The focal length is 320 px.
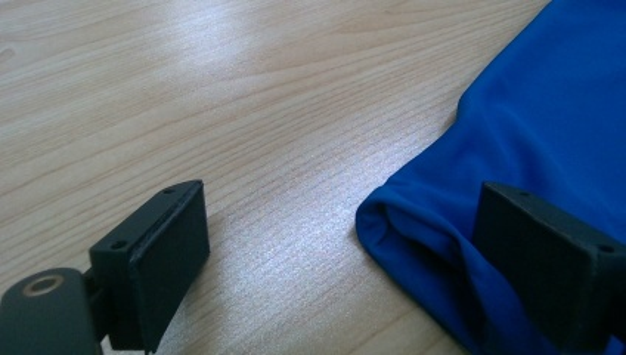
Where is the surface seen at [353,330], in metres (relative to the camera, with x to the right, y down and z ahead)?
(0.012, 0.043, 0.091)

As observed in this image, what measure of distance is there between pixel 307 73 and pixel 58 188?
0.337 ft

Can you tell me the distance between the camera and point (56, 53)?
0.457ft

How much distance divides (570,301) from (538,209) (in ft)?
0.066

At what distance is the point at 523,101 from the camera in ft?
0.410

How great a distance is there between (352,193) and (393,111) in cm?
4.2

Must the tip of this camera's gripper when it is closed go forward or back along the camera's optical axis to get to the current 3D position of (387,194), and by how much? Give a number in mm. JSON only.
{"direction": "back", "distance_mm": 22}

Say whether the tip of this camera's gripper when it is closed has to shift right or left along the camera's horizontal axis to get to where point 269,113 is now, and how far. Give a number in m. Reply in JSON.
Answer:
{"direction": "left", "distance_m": 0.027}

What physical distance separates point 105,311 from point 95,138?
0.084 meters

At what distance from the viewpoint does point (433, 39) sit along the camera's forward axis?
0.155 metres

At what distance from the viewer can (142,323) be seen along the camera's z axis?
61 mm

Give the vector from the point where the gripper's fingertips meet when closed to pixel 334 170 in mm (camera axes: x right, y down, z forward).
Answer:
(-2, -10, 3)

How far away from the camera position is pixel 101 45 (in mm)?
143

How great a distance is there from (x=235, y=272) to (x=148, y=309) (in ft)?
0.119

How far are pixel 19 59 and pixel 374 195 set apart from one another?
160 mm

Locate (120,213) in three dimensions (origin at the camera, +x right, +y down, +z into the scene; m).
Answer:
(-0.063, 0.012, 0.105)

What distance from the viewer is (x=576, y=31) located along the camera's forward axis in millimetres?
155

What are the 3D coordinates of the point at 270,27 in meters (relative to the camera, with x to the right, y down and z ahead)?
(-0.020, -0.072, 0.154)

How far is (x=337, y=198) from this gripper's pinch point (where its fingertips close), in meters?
0.003

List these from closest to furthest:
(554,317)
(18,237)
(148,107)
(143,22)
(554,317) < (18,237) < (148,107) < (143,22)

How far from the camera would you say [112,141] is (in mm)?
118

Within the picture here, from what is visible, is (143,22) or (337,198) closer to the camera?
(337,198)

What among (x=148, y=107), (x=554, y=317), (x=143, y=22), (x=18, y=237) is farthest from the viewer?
(x=143, y=22)

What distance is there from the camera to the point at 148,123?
0.404ft

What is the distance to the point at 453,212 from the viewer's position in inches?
3.69

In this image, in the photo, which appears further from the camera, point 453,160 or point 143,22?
point 143,22

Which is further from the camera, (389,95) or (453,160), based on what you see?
(389,95)
